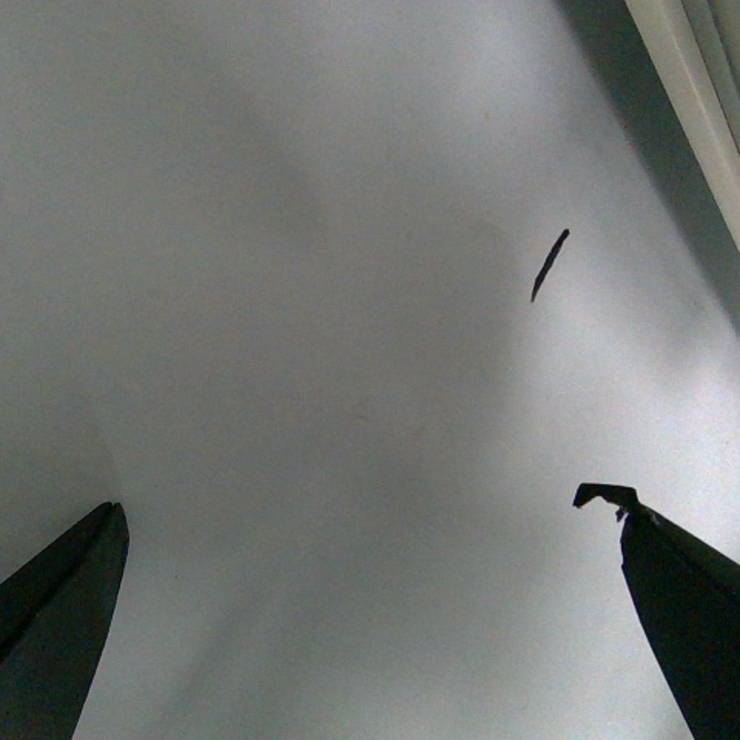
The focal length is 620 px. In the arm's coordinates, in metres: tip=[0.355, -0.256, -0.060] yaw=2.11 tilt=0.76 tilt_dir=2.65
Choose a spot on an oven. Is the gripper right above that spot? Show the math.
Oven: at (737, 139)
Spot straight below the gripper: (277, 473)
Offset right in the image ~ 0.105 m
Offset up in the image ~ 0.071 m
Image right, in the arm's axes = (cos(yaw), sin(yaw)) = (cos(2.11), sin(2.11)) = (-0.513, 0.858)
Image up, in the arm's axes = (-sin(yaw), cos(yaw)) = (-0.858, -0.513)
Move = offset right * image right + offset up * image up = 0.105 * (-0.513, 0.858) + 0.071 * (-0.858, -0.513) = (-0.115, 0.054) m
Goal = tip + move = (0.355, -0.256) + (-0.115, 0.054) = (0.240, -0.202) m
Distance to move = sqrt((-0.115)**2 + 0.054**2) = 0.127 m
Lined up (within 0.02 m)? 0.127 >= 0.02, so no
